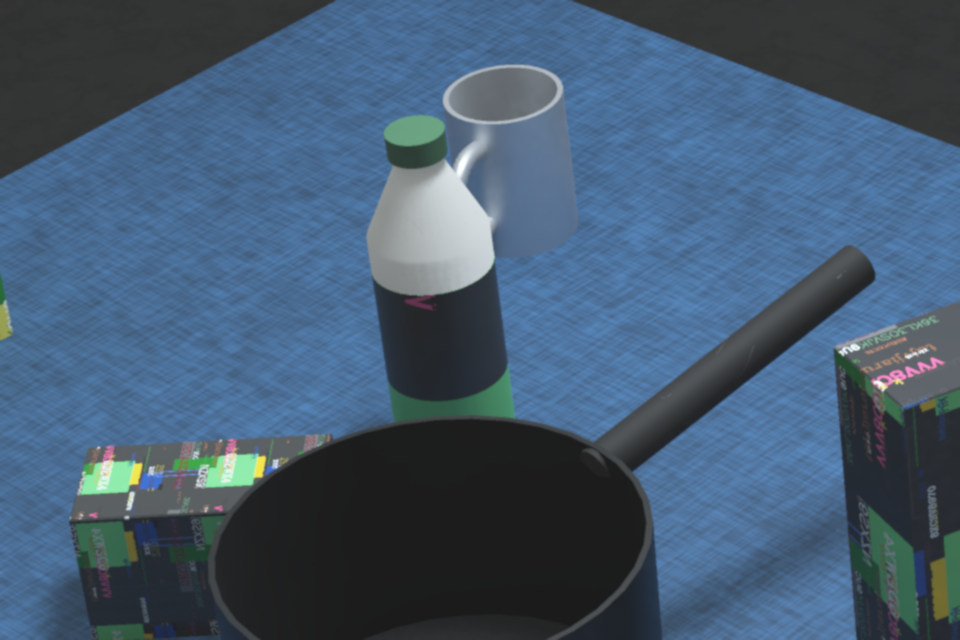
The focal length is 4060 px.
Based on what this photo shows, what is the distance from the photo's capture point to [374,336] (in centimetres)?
217.8

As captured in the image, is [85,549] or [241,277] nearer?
[85,549]

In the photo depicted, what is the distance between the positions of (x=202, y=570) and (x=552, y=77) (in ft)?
1.364

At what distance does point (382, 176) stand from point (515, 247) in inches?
5.10

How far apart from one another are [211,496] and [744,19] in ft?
8.148

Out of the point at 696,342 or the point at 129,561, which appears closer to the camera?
the point at 129,561

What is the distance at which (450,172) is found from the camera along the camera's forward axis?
1.988m

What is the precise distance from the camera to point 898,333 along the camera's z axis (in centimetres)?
180.4

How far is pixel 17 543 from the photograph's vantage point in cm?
204.9

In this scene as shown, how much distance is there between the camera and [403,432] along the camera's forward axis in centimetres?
189.3

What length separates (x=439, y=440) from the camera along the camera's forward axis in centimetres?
189.7

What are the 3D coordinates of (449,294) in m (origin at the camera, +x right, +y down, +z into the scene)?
(-0.015, -0.013, 1.993)

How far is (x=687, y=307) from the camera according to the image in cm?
216.7

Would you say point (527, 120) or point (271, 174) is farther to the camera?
point (271, 174)

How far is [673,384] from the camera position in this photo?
1878 millimetres

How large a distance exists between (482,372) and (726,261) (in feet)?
0.753

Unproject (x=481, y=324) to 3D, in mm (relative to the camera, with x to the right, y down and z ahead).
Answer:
(1, 2, 2012)
